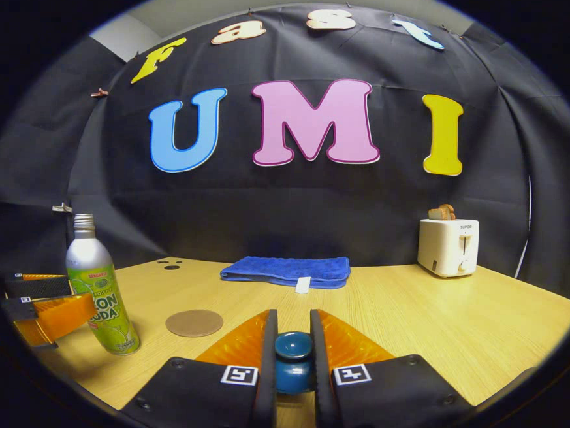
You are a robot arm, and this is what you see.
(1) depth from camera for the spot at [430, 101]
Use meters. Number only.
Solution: 0.454
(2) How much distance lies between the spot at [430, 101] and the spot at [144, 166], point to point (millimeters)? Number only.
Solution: 1055
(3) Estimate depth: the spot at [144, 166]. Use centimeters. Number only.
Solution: 66.7
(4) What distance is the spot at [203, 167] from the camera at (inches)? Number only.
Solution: 25.4
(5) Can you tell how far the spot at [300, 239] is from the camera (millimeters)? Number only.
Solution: 669
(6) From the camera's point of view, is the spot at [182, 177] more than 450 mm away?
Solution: yes
